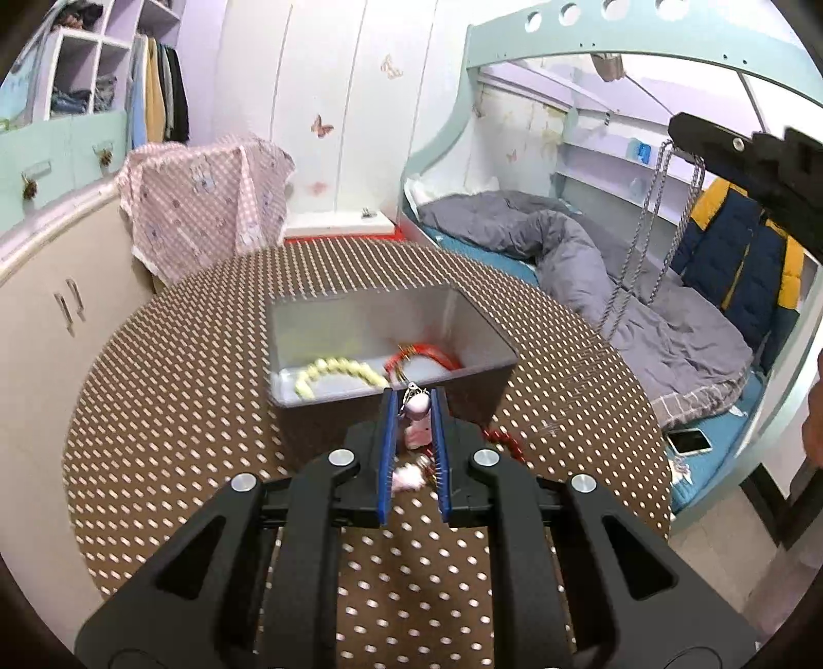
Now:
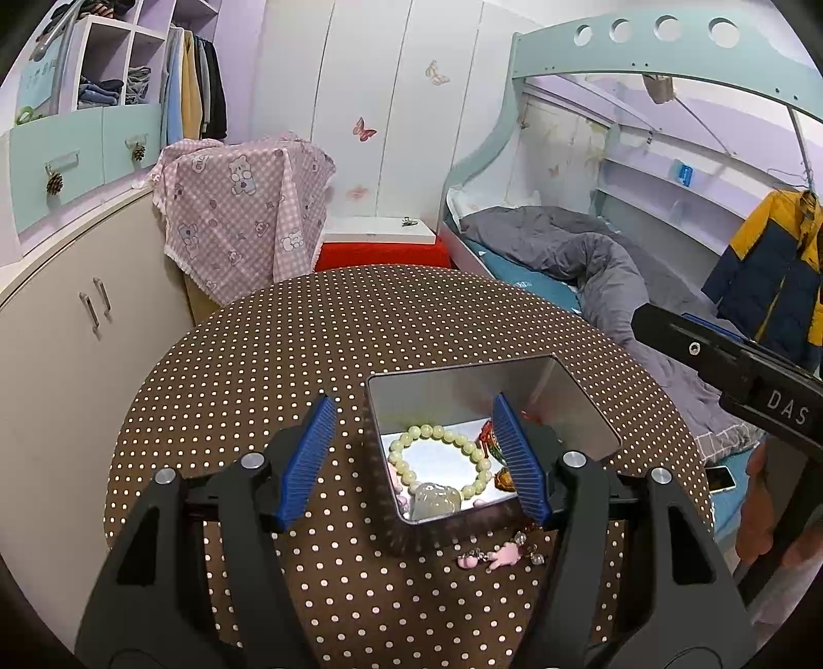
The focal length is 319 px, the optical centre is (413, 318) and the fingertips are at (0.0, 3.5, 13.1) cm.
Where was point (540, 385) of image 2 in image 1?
[447, 317]
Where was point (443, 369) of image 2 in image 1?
[345, 297]
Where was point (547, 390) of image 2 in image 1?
[454, 323]
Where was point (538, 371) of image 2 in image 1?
[442, 302]
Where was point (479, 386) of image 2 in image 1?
[385, 318]
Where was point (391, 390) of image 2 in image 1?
[291, 318]
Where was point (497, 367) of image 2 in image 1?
[398, 296]
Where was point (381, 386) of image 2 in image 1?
[284, 315]
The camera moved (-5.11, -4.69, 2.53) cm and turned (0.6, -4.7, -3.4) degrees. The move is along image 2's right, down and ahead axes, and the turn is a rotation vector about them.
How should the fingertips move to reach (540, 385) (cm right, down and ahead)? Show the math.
Match in image 1: (447, 317)
Lens distortion: too large to triangulate
Depth ≈ 23.2 cm
Right of the camera ≈ 10.0 cm
Down from the camera ≈ 5.3 cm
Offset = (right, down, depth) - fingertips = (10.0, 5.3, 23.2) - (0.0, 3.5, 13.1) = (10.0, 1.8, 10.1) cm
Would the fingertips close on that exact spot? no
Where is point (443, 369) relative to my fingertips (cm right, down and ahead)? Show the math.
Match in image 1: (345, 297)
Lens distortion: small
With the camera's turn undone = (345, 297) rotated by (-0.6, 4.7, 3.4) degrees = (373, 297)
Disparity in y = 297 - 369 = -72 px
Pixels from centre = 297 - 318 = -21 px
Depth = (focal length · move down - pixels from centre · move ahead) / disparity = (319 · (-4.69) - (-21) · 2.53) / (-72) = (-1496.11 - (-53.13)) / (-72) = -1442.98 / (-72) = 20.0 cm
Right of the camera = (x - centre x) · depth / focal length = (443 - 413) · 20.0 / 319 = 1.9 cm
Down from the camera = (y - centre y) · depth / focal length = (369 - 318) · 20.0 / 319 = 3.2 cm
Offset = (right, down, depth) - fingertips = (1.9, 3.2, 20.0) - (0.0, 3.5, 13.1) = (1.9, -0.3, 6.9) cm
Would the fingertips close on that exact spot? no
